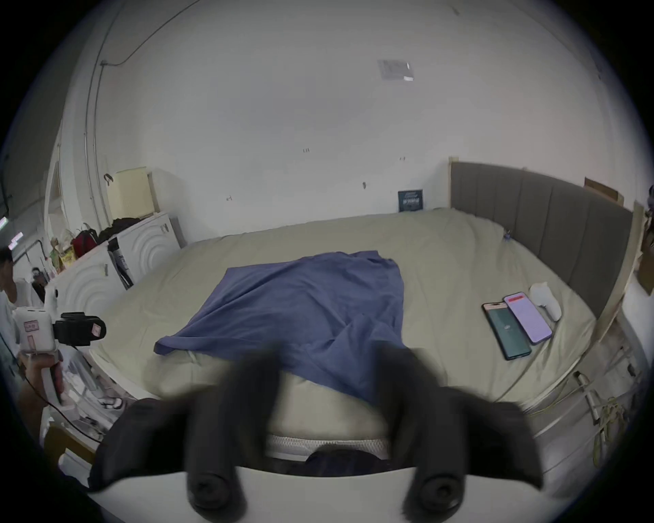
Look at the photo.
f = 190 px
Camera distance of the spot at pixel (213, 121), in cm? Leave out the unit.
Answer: 100.8
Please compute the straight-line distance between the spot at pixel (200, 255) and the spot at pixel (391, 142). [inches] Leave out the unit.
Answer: 54.1
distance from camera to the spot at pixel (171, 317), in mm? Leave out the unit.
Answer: 499
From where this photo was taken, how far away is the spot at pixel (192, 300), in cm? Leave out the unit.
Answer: 57.9
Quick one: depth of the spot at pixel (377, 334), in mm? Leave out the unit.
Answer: 335
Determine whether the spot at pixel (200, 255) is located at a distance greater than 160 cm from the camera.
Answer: nope
